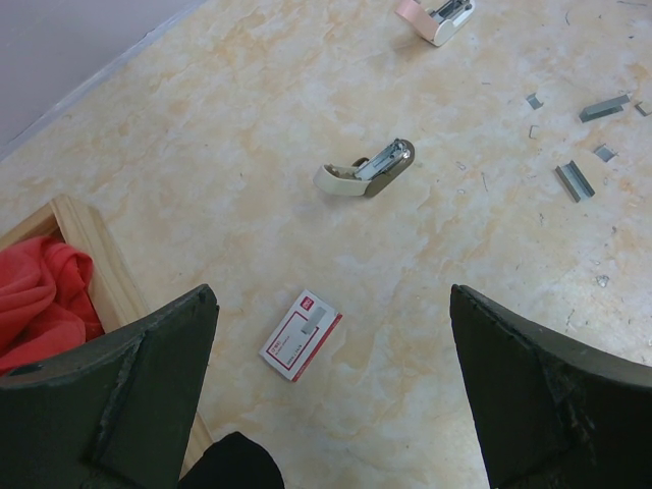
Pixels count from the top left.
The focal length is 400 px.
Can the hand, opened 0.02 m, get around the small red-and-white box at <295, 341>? No.
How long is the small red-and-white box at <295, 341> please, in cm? 6.6 cm.
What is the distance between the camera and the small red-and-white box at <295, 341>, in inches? 13.1 in.
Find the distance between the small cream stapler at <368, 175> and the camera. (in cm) 35.4 cm.
